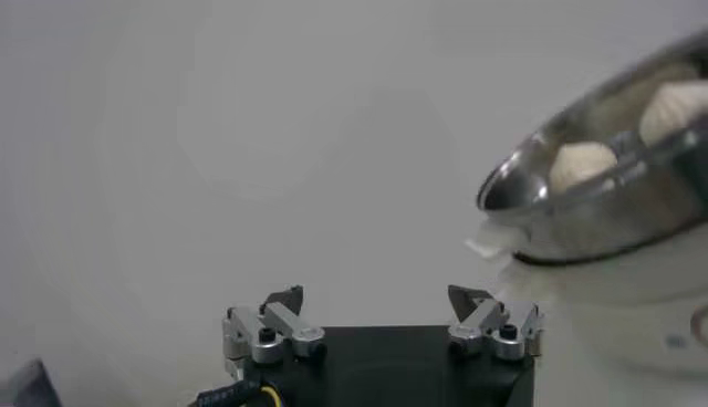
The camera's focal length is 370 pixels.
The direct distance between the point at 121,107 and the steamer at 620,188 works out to 31 inches.
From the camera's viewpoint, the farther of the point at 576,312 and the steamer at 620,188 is the point at 576,312.
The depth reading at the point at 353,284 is 28 inches.
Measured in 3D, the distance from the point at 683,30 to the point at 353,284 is 30 inches.
